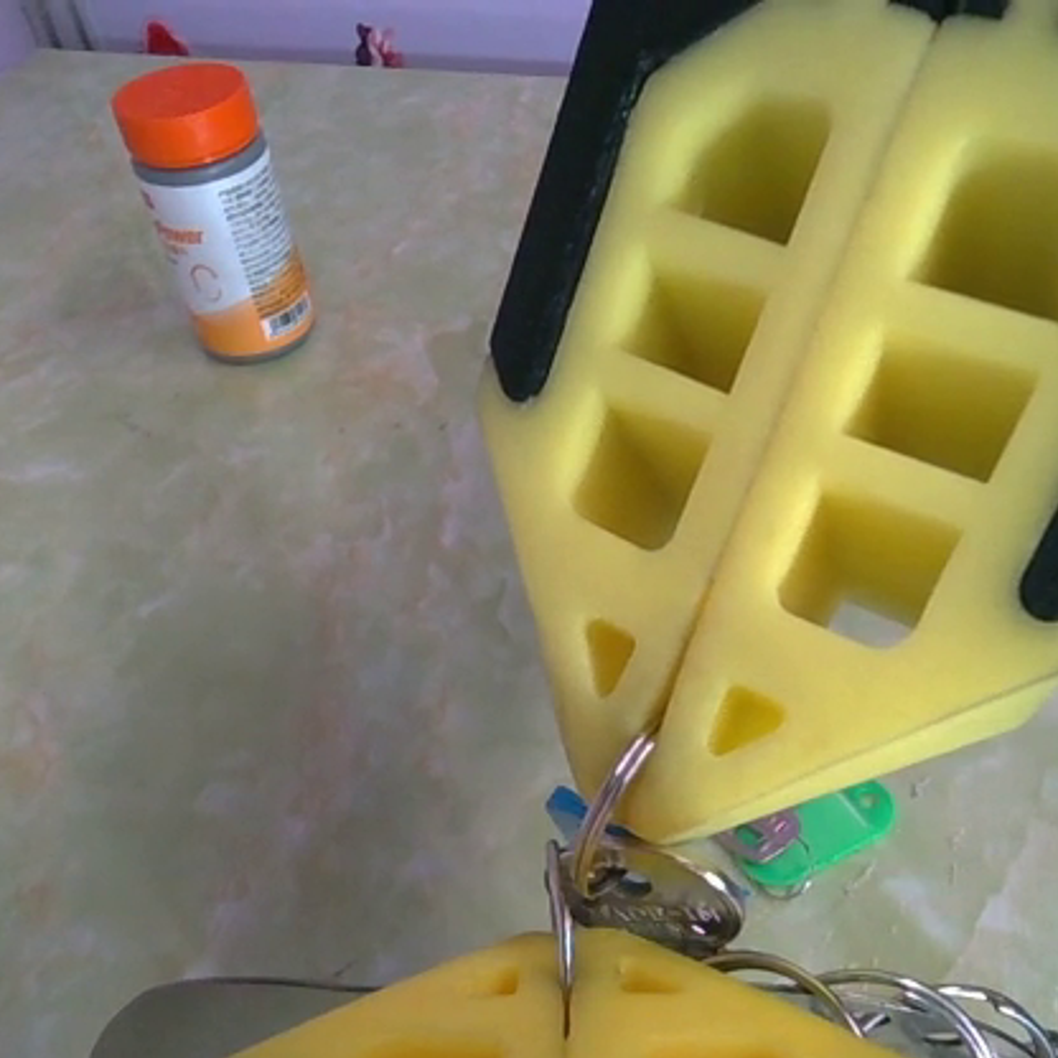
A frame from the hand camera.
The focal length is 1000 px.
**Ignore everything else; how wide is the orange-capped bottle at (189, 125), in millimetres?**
About 51 millimetres, judging by the image.

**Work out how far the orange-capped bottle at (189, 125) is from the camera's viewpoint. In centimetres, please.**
Around 36.6 centimetres.

